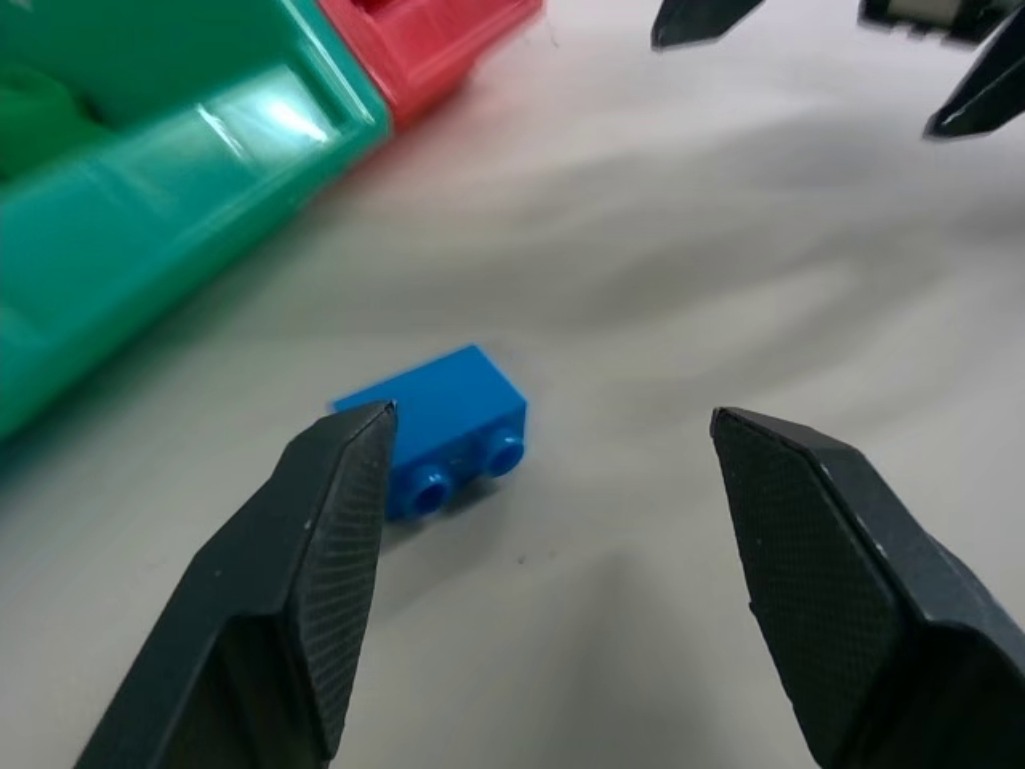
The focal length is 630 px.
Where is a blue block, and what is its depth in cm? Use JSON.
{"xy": [460, 409], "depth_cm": 11.8}
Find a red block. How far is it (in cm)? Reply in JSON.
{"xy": [418, 47], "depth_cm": 19.2}
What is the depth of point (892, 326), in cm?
16.0
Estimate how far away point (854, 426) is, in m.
0.14
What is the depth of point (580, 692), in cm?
9.7
